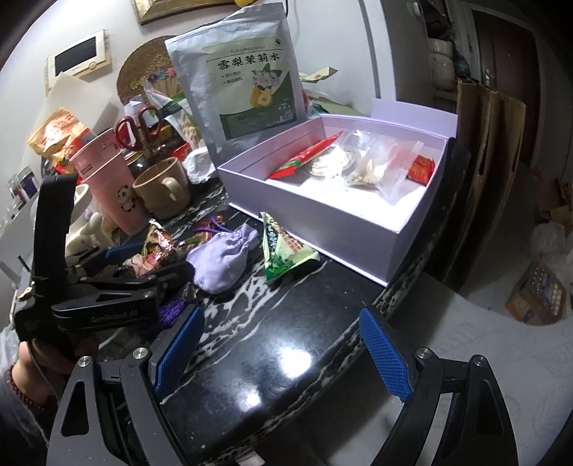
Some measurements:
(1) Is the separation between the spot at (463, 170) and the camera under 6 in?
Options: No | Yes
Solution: No
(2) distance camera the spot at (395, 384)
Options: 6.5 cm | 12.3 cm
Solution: 6.5 cm
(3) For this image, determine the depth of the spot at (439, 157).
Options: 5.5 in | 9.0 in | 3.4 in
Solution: 9.0 in
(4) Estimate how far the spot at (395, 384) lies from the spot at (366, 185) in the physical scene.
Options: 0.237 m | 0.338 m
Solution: 0.237 m
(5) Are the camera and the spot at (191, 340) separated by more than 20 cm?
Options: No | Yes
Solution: No
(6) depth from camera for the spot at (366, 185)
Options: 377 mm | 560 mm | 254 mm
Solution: 254 mm
